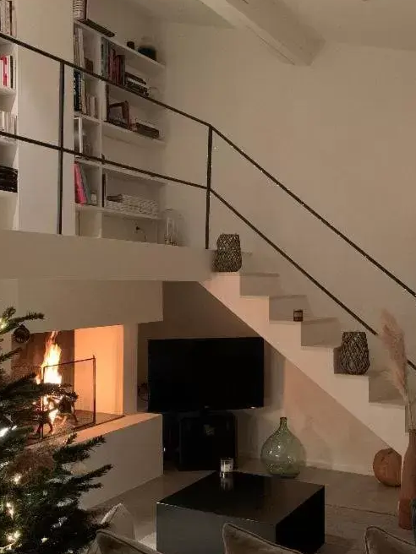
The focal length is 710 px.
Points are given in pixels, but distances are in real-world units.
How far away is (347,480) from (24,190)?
343 centimetres

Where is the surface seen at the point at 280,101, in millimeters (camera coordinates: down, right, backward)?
(-1538, 631, -6357)

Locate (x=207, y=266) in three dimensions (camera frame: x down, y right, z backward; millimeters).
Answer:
(-76, -5, -5281)

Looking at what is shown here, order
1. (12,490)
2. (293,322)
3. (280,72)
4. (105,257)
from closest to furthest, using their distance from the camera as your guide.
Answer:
(12,490)
(105,257)
(293,322)
(280,72)

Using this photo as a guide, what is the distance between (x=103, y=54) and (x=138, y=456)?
339 centimetres

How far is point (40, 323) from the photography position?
15.3 feet

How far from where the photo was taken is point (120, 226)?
21.5ft

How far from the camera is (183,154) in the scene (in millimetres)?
6827

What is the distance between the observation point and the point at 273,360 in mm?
6371

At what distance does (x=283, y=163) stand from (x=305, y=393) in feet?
6.67

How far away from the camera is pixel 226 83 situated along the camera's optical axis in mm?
6601

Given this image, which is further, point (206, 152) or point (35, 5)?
point (206, 152)

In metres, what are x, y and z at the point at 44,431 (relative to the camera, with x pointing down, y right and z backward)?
(1.17, -1.23, -5.23)

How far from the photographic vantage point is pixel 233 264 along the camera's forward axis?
17.5 ft

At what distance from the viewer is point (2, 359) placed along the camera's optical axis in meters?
2.64

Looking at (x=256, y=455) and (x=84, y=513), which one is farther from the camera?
(x=256, y=455)

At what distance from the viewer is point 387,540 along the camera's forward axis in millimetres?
2090

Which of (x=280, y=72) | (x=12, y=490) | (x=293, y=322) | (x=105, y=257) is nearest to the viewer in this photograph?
(x=12, y=490)

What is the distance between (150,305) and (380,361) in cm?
195

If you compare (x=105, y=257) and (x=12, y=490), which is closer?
(x=12, y=490)

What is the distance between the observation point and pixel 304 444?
20.5ft

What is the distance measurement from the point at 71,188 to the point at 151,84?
1804 mm

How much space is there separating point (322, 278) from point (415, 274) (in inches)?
30.5
